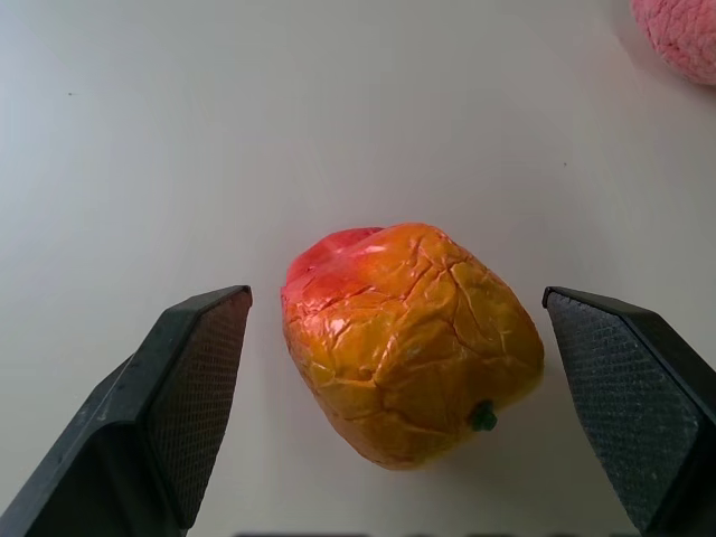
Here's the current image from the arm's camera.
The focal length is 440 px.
> which of pixel (309, 339) and pixel (160, 459) does the camera see from farther away
Options: pixel (309, 339) | pixel (160, 459)
pixel (309, 339)
> What's the straight distance from pixel (309, 339) over to pixel (452, 406)?
Options: 5.9 cm | 3.1 cm | 11.4 cm
3.1 cm
> Tell me the distance from the viewpoint to pixel (378, 292).
Options: 8.7 cm | 13.0 cm | 5.8 cm
8.7 cm
> how far between pixel (496, 312) and pixel (160, 459)
Options: 10.7 cm | 6.3 cm
6.3 cm
> From where this photo was taken, how far away is pixel (459, 321)?
Options: 4.3 cm | 1.2 cm | 2.2 cm | 8.3 cm
8.3 cm
> Please tell me the depth of pixel (561, 321) as seen from the camera.
Options: 39.5 cm | 19.2 cm | 9.4 cm
9.4 cm
> Could you estimate how far pixel (452, 406) is from the camera?
Options: 8.2 cm | 5.0 cm
8.2 cm
> Does pixel (496, 312) sit beyond the 5 cm mark from the camera?
Options: No | Yes
Yes
